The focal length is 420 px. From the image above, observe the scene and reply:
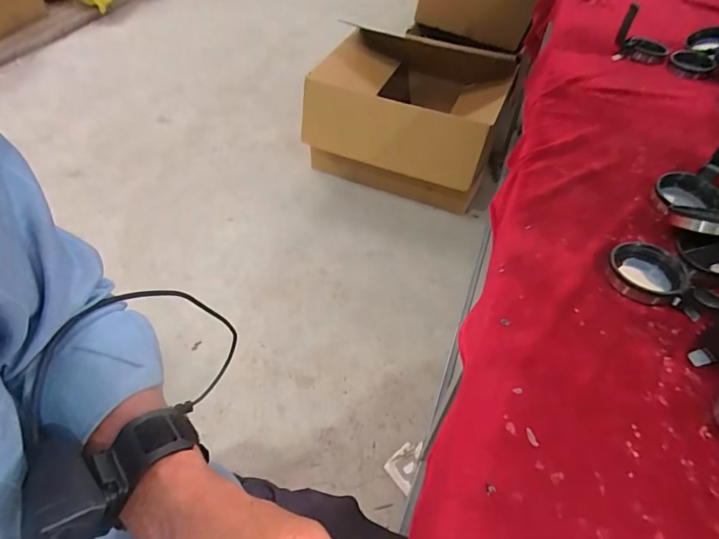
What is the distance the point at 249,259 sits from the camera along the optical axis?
1444mm

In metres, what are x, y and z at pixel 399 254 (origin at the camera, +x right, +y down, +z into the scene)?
(0.134, -0.050, 1.434)

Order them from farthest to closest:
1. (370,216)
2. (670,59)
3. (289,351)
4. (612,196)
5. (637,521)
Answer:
(370,216), (289,351), (670,59), (612,196), (637,521)

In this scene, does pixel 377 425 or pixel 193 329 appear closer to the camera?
pixel 377 425

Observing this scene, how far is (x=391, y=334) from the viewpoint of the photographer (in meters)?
1.26

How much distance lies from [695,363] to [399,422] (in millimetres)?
793

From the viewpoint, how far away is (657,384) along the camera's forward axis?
36.6 centimetres

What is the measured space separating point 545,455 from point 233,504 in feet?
0.77

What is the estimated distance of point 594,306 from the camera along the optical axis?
421 mm

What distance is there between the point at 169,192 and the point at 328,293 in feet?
2.56

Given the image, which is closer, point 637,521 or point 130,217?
point 637,521

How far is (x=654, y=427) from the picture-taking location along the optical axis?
343 millimetres

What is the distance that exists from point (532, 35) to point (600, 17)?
0.54 meters

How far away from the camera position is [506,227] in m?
0.50

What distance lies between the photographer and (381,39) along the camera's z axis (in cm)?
156.7

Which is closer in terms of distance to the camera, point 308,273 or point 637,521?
point 637,521

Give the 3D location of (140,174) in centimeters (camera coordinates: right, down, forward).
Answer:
(-84.1, -36.3, 161.3)

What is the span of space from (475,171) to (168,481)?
1.49 m

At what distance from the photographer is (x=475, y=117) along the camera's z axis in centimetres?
141.1

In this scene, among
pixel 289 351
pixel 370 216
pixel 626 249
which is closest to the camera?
pixel 626 249

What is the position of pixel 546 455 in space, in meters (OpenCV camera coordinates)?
(0.146, 0.145, 0.325)

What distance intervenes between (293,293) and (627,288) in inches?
39.80

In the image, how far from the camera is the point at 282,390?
1.12m
